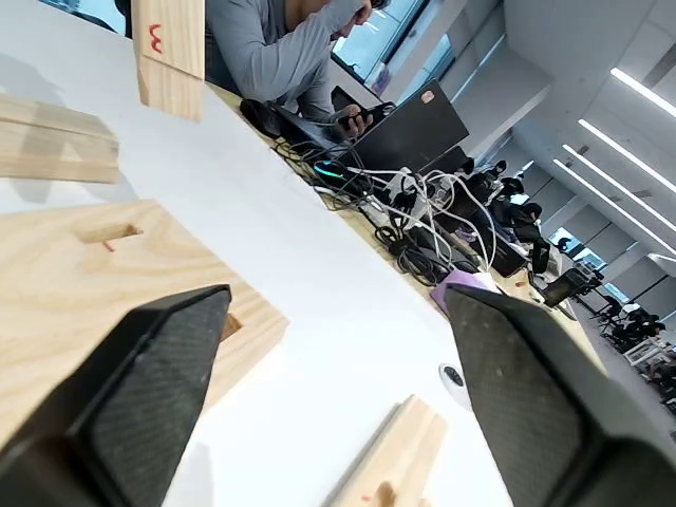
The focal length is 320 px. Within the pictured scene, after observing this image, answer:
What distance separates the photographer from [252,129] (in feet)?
2.119

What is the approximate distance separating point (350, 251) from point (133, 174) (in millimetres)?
268

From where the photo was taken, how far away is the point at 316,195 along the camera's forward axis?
54.5 cm

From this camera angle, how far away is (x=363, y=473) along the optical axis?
0.595 feet

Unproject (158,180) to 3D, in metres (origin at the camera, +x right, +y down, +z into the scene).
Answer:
(-0.175, -0.088, 0.313)

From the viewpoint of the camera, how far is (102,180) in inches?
10.40

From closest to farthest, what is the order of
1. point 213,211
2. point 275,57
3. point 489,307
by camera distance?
1. point 489,307
2. point 213,211
3. point 275,57

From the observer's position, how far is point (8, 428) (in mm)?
111

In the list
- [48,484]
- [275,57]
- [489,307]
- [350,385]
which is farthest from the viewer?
[275,57]

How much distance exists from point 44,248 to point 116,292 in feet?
0.135

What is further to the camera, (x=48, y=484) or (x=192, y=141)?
(x=192, y=141)

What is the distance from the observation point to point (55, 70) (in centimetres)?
34.1

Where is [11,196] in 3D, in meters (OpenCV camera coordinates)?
(-0.213, -0.048, 0.205)

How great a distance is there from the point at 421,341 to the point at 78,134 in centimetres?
39.2

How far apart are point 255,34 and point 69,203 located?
74.8 cm

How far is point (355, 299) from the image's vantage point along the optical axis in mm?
368

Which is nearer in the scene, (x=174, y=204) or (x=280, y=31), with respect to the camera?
(x=174, y=204)

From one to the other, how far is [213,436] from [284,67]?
0.866m

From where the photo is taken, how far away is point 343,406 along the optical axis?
243 mm

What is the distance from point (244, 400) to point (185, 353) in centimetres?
14.1

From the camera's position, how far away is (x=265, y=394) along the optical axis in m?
0.211

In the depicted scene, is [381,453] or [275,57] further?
[275,57]

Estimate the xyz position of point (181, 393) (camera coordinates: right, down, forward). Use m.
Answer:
(-0.036, 0.028, 0.074)
